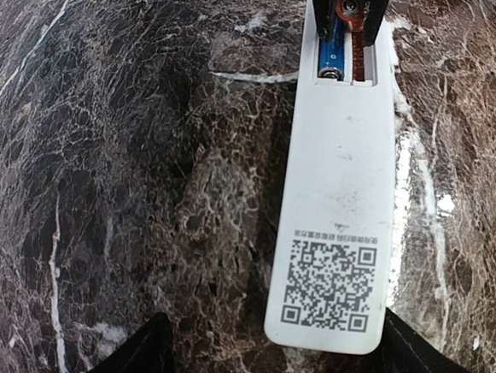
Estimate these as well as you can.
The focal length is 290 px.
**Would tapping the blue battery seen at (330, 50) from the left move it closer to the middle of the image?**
no

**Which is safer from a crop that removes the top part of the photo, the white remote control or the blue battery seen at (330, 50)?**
the white remote control

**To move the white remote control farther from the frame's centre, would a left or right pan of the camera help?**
left

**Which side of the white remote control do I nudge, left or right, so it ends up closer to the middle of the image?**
right

